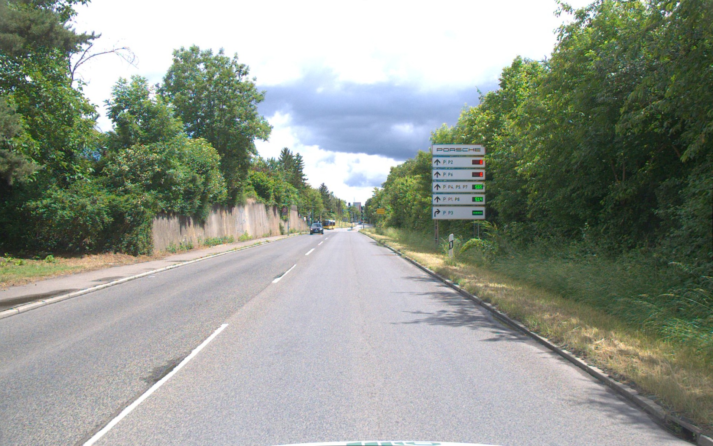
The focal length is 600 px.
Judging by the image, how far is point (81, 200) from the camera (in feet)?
70.7

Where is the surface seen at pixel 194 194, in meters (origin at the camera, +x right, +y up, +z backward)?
(-8.65, 1.23, -30.92)

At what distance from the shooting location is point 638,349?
677 centimetres

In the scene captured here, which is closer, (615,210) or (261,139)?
(615,210)

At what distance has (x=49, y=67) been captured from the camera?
21.0 m

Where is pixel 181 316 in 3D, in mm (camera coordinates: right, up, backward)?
(-3070, -1568, -10186)

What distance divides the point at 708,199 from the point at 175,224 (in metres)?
24.6

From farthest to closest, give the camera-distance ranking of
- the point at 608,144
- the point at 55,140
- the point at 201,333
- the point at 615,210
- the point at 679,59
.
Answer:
the point at 55,140 > the point at 615,210 > the point at 608,144 > the point at 679,59 > the point at 201,333

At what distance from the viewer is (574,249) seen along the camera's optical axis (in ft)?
57.6

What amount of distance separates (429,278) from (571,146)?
211 inches

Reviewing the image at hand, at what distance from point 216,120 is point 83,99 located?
990 inches

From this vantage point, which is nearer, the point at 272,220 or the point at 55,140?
the point at 55,140

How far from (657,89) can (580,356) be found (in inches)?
211

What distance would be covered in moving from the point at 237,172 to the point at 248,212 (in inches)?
402

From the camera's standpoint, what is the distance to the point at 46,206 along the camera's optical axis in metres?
21.2

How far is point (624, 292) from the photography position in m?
9.88

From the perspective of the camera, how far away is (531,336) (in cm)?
814

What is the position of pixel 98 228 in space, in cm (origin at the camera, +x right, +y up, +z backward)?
(-947, -29, -2149)

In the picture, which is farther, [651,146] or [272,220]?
[272,220]

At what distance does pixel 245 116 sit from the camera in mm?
40804

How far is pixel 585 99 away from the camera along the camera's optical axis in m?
15.0

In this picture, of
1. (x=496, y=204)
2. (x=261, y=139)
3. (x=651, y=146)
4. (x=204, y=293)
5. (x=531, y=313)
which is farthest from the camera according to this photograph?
(x=261, y=139)

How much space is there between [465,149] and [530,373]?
889 inches
